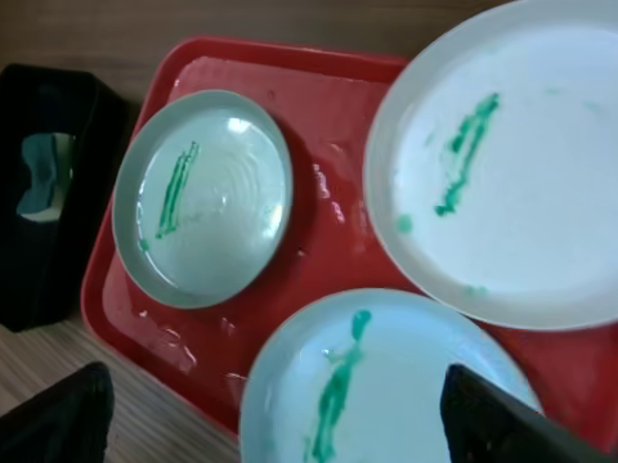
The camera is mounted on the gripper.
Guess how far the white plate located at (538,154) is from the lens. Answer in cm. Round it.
about 26 cm
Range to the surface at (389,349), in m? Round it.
about 0.28 m
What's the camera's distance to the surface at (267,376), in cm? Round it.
about 30 cm
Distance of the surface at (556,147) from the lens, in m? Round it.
about 0.26 m
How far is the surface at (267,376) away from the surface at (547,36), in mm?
about 274 mm
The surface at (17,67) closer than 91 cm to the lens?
yep
